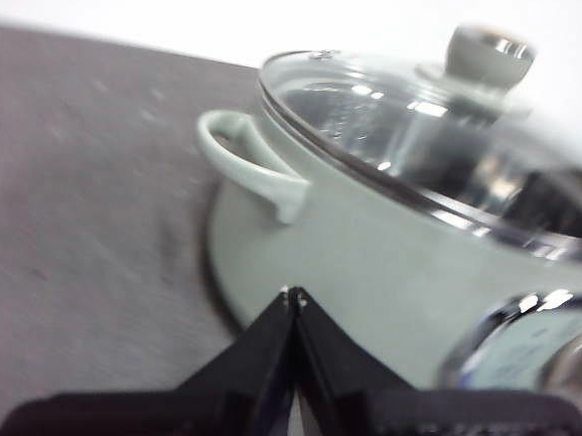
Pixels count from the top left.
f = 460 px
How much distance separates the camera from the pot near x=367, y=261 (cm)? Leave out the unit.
19.8
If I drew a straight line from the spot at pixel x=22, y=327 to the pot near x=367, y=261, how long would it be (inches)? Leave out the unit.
7.4
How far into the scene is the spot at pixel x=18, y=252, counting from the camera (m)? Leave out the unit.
0.289
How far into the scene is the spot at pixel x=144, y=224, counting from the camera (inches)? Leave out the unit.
13.6
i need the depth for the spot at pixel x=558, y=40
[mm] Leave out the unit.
869
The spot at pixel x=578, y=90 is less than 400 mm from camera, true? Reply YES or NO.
NO.
